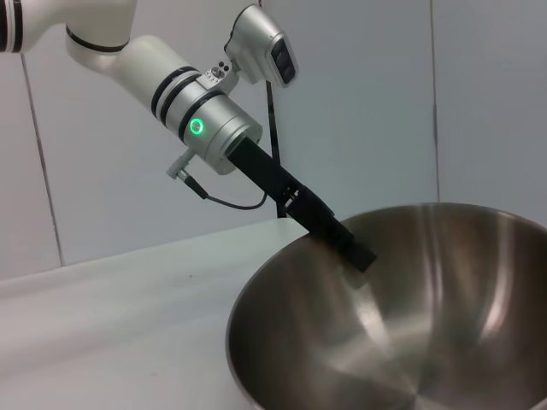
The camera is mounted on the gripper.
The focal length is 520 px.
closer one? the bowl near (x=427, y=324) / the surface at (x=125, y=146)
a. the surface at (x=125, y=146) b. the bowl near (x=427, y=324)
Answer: b.
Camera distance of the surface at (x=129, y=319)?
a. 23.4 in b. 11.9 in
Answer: a.
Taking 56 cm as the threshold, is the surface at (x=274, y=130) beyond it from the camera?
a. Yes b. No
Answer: a.
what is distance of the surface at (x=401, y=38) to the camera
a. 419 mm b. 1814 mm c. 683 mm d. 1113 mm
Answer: c.
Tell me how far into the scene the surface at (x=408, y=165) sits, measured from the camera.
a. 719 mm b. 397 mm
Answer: a.
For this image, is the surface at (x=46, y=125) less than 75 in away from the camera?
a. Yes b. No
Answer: a.
